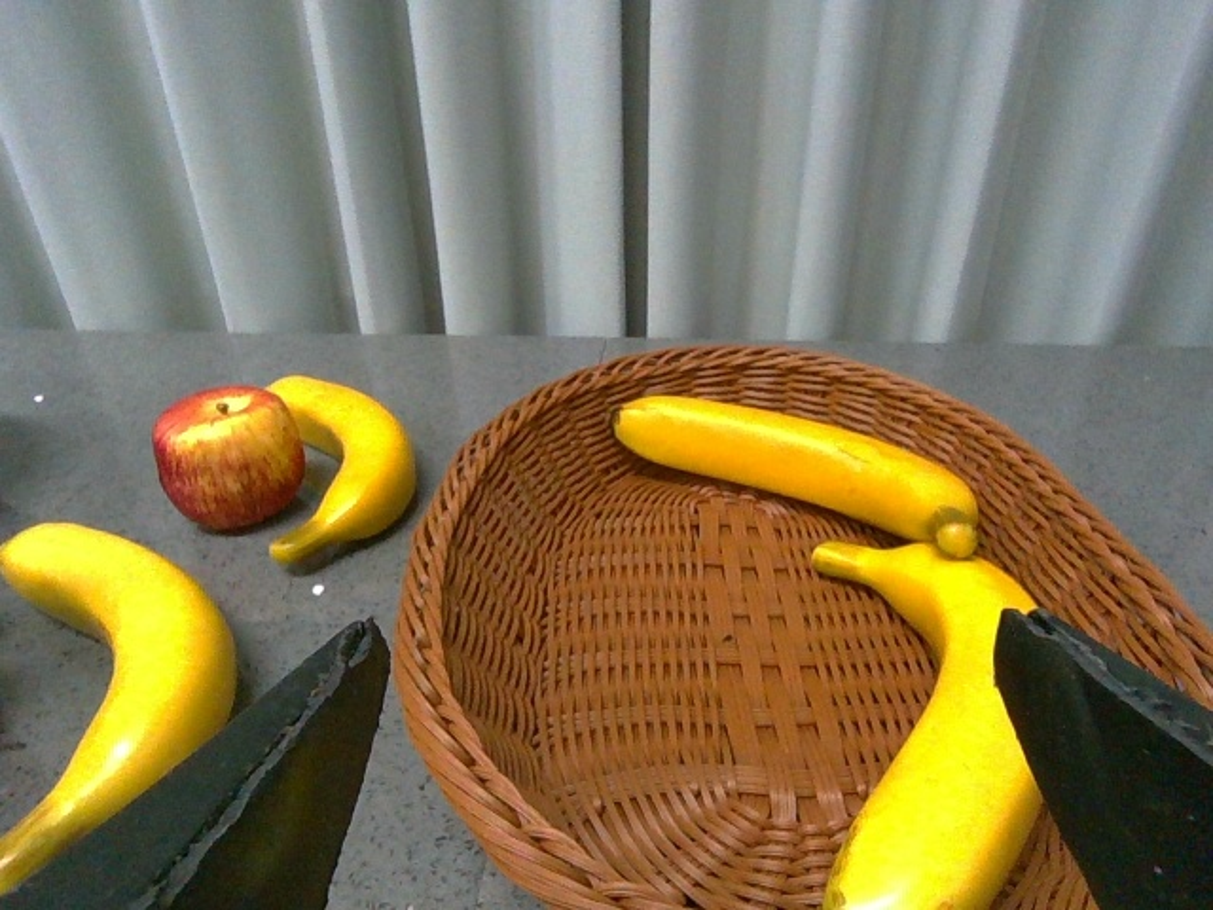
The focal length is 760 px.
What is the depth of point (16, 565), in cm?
32.7
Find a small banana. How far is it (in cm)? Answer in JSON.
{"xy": [937, 838], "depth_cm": 19.2}
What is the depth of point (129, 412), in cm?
51.9
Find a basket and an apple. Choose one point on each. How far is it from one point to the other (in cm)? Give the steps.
Basket: at (654, 711), depth ≈ 27.5 cm
Apple: at (224, 444), depth ≈ 36.6 cm
Offset across the image ≈ 22.7 cm
Depth offset = 36.6 − 27.5 = 9.1 cm
Total distance = √(offset across the image² + depth offset²) = √(22.7² + 9.1²) = 24.5 cm
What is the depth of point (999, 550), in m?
0.32
